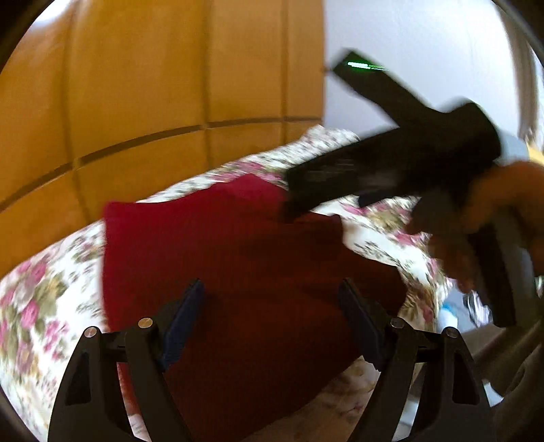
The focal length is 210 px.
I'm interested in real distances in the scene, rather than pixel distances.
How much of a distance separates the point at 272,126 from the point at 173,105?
1.391 feet

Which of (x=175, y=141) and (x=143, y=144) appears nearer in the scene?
(x=143, y=144)

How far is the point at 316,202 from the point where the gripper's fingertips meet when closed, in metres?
0.057

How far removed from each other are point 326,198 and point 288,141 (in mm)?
845

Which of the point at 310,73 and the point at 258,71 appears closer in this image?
the point at 258,71

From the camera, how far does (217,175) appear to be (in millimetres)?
519

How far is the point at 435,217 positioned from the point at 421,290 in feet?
0.596

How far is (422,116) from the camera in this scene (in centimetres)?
7.0

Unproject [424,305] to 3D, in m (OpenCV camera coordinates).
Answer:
(0.194, 0.099, 0.203)

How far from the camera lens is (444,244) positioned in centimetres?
9.4

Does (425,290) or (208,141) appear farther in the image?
(208,141)

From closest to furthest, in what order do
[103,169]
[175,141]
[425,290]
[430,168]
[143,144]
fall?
1. [430,168]
2. [425,290]
3. [103,169]
4. [143,144]
5. [175,141]

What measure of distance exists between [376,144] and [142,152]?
535 millimetres

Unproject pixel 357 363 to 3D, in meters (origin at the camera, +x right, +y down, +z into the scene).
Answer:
(0.071, 0.112, 0.138)

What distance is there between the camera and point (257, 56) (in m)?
0.560

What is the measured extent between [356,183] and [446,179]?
1.89 inches

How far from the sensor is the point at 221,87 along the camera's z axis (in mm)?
526

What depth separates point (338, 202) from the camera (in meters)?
0.397

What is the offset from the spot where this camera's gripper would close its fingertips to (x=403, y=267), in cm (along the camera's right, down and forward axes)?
(17.7, 1.8, 11.2)

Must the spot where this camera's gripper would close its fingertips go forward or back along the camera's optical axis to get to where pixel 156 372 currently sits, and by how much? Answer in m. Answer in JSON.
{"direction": "back", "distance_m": 0.087}

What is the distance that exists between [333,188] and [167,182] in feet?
1.759

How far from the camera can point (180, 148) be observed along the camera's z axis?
513 millimetres

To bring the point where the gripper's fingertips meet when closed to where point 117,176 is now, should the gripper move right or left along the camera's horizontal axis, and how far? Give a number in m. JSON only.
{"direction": "left", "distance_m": 0.378}

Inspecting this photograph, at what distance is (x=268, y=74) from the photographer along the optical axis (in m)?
0.635

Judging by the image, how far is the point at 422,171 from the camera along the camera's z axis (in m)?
0.075

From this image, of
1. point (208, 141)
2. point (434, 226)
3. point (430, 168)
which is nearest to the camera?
point (430, 168)

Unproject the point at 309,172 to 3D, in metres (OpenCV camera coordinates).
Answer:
(0.019, -0.028, 0.103)
